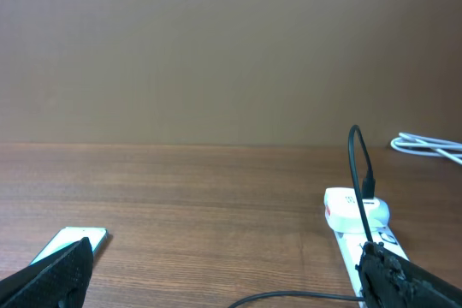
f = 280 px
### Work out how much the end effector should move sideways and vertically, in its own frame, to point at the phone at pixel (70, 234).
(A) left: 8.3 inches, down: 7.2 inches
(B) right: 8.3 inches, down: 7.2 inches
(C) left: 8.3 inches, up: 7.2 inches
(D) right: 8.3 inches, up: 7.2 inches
(A)

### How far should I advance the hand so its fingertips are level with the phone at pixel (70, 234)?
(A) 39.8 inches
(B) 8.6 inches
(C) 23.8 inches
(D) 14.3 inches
(B)

